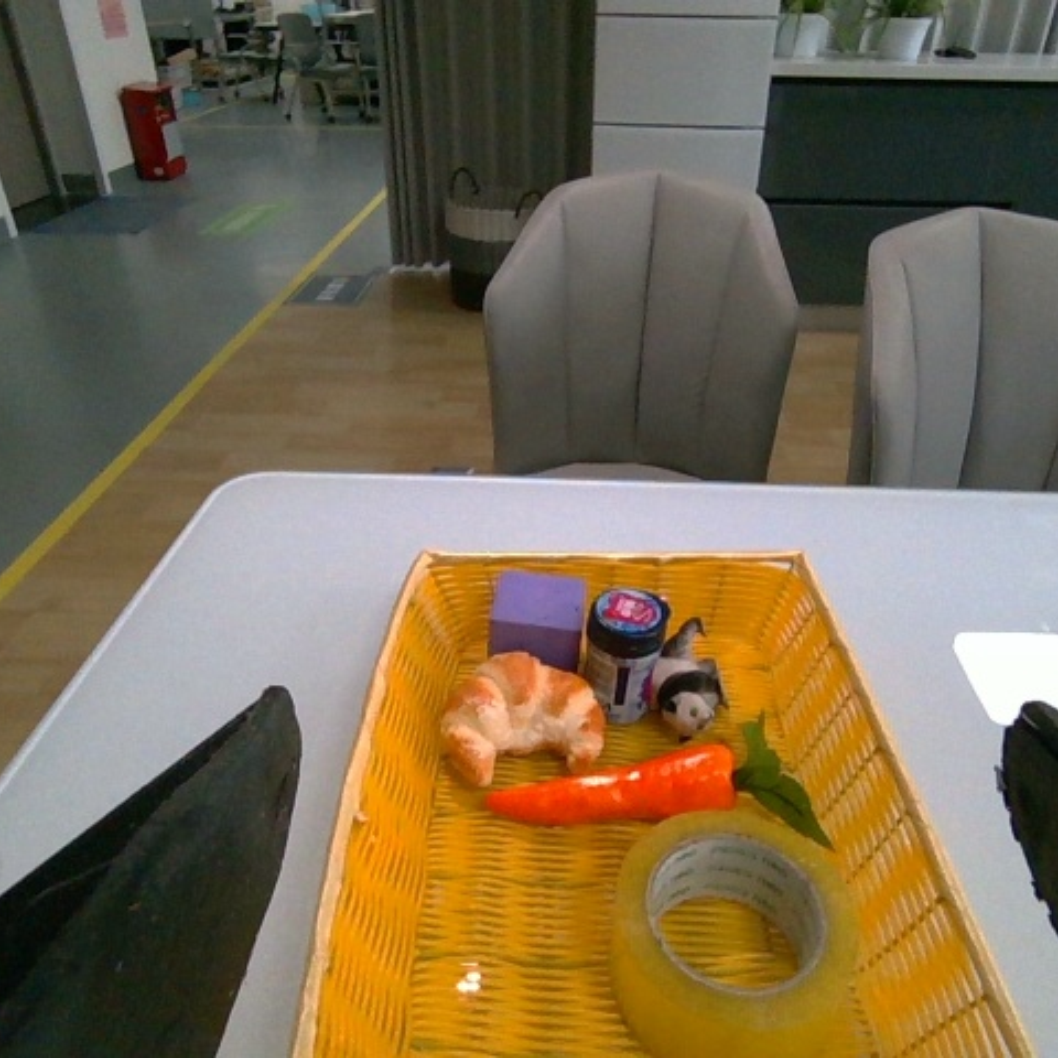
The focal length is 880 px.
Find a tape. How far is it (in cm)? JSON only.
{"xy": [743, 858], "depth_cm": 43.3}
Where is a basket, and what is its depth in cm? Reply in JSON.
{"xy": [439, 887], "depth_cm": 45.3}
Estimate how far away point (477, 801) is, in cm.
50.2
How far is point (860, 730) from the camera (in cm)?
49.4
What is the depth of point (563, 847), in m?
0.48
